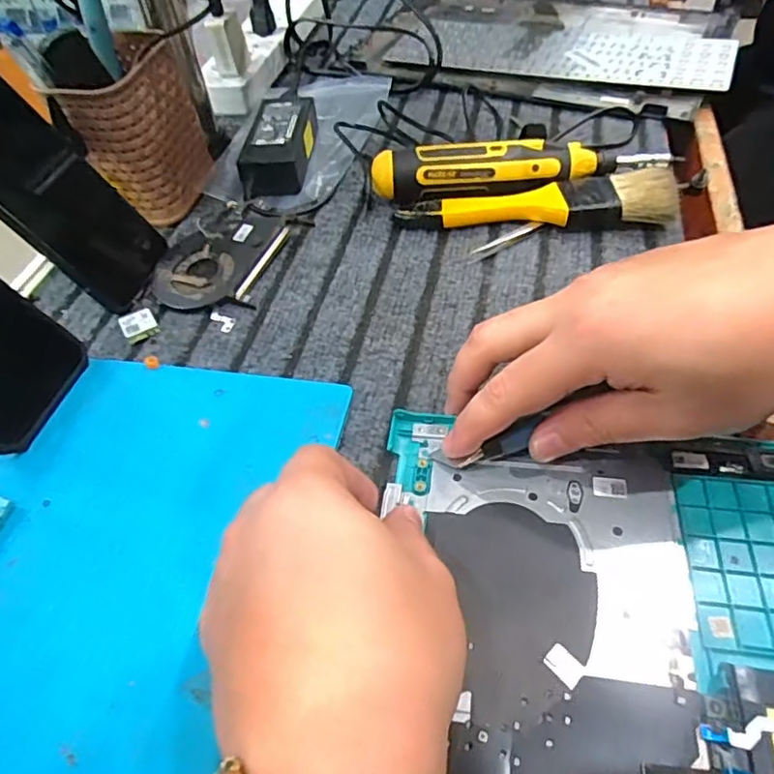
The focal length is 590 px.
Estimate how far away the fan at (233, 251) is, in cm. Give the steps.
Edges: (151, 291), (314, 224)
True span across the view: about 12.5 cm
Apparent span = sqrt((314 - 151)^2 + (291 - 224)^2) = 176 px
Distance from the camera = focal length * true span / apparent span = 590 * 12.5 / 176 = 41.9 cm
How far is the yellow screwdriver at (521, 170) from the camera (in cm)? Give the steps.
Edges: (371, 186), (670, 155)
True span across the view: about 22.1 cm
Apparent span = sqrt((670 - 371)^2 + (186 - 155)^2) = 301 px
Distance from the camera = focal length * true span / apparent span = 590 * 22.1 / 301 = 43.3 cm
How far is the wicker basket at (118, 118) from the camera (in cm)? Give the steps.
Edges: (114, 34), (206, 178)
True span across the view: about 12.9 cm
Apparent span = sqrt((206 - 114)^2 + (178 - 34)^2) = 171 px
Distance from the camera = focal length * true span / apparent span = 590 * 12.9 / 171 = 44.5 cm
